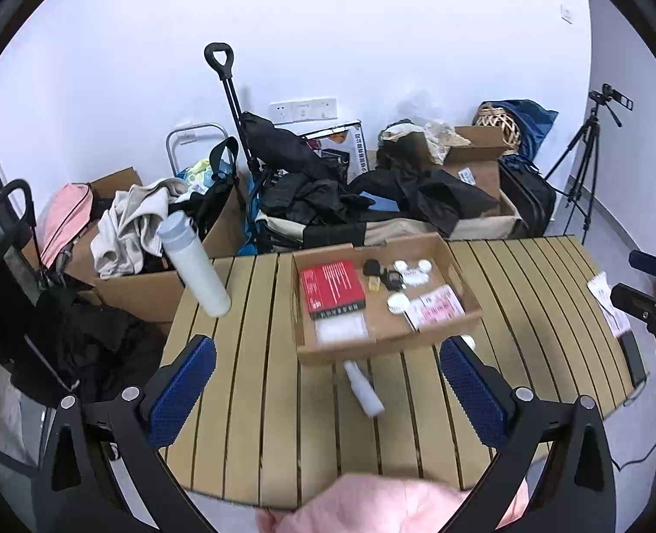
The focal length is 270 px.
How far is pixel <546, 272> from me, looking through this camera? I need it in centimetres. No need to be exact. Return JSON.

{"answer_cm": 50}

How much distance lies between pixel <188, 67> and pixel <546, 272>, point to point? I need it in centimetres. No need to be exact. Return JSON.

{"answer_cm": 134}

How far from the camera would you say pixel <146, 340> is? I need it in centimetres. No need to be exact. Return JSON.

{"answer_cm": 63}

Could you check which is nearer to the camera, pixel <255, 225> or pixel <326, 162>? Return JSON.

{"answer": "pixel <255, 225>"}

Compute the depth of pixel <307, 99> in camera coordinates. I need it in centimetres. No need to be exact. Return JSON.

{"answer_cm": 84}

